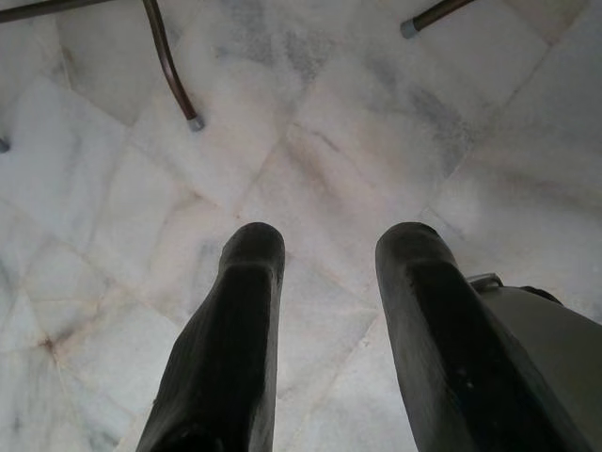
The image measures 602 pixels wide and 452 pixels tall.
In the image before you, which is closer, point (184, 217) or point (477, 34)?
point (477, 34)

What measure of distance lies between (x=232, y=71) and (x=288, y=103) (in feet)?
0.405

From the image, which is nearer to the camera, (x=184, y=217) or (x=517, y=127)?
(x=517, y=127)

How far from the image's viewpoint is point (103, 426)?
2.672 ft

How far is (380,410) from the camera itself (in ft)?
2.204

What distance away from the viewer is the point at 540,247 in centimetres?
59.9

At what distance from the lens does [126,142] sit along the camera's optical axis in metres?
0.764

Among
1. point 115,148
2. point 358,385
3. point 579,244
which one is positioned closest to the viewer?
point 579,244

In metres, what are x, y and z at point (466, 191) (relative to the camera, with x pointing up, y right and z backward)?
(0.051, 0.257, -0.619)

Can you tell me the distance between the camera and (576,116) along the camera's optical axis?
1.894ft

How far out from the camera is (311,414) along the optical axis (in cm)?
70.3

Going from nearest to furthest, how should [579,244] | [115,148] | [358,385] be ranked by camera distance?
[579,244] < [358,385] < [115,148]

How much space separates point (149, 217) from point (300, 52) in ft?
1.381

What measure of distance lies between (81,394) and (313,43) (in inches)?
33.49

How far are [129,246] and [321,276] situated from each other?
39.3 centimetres

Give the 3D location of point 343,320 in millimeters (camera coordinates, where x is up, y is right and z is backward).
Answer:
(-169, 67, -677)

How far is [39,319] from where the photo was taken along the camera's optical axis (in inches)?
33.16

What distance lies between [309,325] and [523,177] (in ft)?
1.396

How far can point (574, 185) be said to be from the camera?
1.914ft

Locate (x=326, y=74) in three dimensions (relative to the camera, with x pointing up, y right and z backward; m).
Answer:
(0.254, 0.037, -0.662)

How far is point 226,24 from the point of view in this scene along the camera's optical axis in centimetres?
70.4

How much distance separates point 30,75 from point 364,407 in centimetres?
96.1

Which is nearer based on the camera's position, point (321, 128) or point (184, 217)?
point (321, 128)
